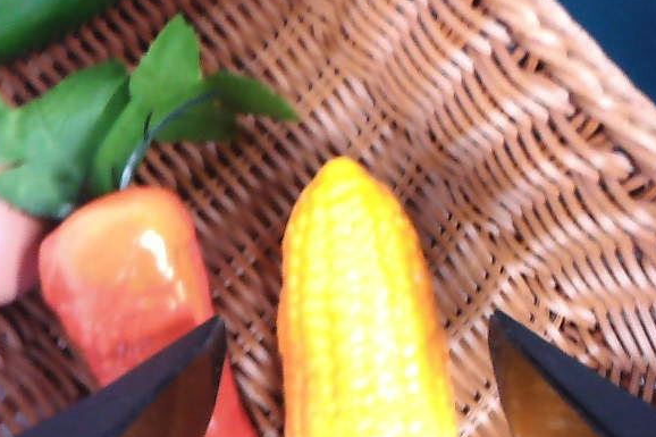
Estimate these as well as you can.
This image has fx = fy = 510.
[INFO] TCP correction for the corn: right by 0.1 cm, then down by 0.5 cm
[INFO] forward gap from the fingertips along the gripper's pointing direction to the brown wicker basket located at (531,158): 3.7 cm
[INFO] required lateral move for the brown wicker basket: right
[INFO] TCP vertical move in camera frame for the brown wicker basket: up
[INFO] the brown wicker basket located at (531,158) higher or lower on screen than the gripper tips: higher
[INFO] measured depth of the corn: 12.7 cm
